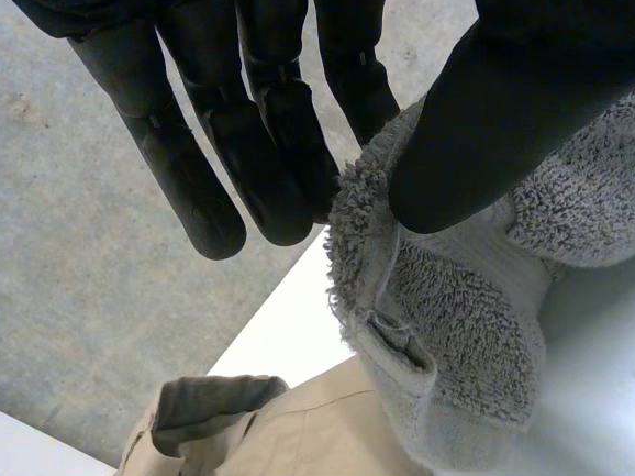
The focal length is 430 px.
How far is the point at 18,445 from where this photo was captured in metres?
0.531

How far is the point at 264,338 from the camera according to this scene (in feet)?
1.876

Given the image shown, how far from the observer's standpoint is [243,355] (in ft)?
1.917

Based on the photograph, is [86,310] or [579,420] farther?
[86,310]

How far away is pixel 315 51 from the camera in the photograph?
664mm

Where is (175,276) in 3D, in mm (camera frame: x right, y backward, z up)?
(-204, -625, -56)

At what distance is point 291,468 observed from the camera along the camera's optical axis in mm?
255

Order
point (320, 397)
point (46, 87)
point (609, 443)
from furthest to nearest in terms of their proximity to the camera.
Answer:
point (46, 87)
point (320, 397)
point (609, 443)

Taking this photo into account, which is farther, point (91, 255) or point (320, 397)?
point (91, 255)

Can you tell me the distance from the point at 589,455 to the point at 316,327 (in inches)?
12.18

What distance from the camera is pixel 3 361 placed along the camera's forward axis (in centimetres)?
56.3

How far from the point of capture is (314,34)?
0.660m

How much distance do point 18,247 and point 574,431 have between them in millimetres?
622

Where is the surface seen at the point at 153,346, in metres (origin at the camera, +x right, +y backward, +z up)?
(-0.236, -0.624, -0.157)

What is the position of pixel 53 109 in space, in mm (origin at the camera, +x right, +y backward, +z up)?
(-334, -554, 163)

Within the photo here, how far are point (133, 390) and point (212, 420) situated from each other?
35.4cm

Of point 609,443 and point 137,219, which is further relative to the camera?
point 137,219

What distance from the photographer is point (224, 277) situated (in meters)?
0.649

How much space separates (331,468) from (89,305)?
1.548ft

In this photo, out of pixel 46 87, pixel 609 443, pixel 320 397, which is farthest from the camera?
pixel 46 87

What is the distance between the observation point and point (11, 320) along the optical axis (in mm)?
561

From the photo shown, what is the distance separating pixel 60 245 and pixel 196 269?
175mm

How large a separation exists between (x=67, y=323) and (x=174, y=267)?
15.4 cm
